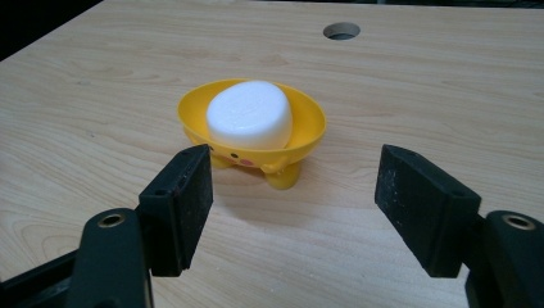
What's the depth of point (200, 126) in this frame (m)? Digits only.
0.233
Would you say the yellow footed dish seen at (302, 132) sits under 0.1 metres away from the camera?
No
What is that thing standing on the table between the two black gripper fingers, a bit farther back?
It looks like a yellow footed dish with a rounded white object, possibly a bar of soap, sitting in it.
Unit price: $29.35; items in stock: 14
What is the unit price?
$29.35
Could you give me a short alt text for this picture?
A robot gripper's black fingers reach toward a little yellow dish holding a smooth white object on a light wood table.
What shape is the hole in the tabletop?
Round
